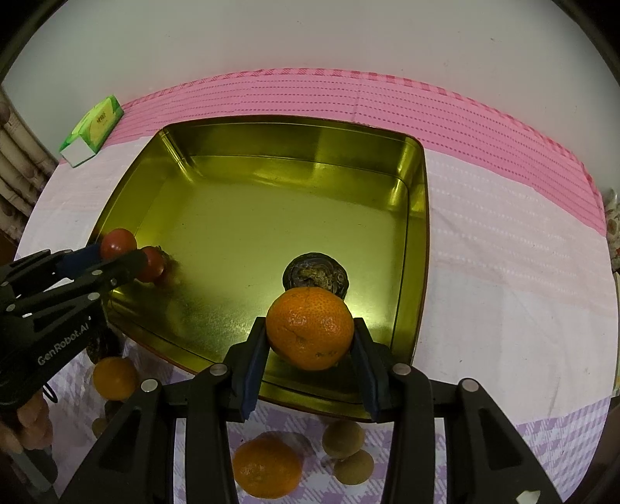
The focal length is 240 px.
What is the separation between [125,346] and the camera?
14.9 centimetres

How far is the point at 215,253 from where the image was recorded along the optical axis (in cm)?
17.3

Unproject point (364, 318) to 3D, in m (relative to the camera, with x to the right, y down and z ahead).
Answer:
(0.036, 0.035, 0.148)

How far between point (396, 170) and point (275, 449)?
8.32 inches

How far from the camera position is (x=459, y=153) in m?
0.199

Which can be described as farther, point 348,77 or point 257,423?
point 348,77

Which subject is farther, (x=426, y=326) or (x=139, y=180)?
(x=139, y=180)

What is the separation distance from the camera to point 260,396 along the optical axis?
0.090m

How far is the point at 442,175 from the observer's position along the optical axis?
0.187m

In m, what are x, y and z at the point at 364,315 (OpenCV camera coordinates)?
(0.036, 0.033, 0.148)

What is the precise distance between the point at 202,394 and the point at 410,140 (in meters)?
0.182

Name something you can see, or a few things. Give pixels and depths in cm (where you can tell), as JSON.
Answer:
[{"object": "dark wrinkled fruit", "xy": [316, 273], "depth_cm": 13.1}, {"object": "mandarin", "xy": [310, 330], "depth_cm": 9.7}, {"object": "gold tin tray", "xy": [421, 233], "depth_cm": 12.3}, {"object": "red tomato", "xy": [118, 241], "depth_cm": 13.0}, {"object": "green tissue pack", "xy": [93, 130]}]

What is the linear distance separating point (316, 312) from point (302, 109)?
24.1 cm

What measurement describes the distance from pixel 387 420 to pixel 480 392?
0.113 feet

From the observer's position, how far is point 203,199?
0.640 feet

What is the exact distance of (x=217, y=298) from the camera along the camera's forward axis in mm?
160

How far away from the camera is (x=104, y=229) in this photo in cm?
14.7

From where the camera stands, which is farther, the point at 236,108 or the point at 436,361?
the point at 236,108
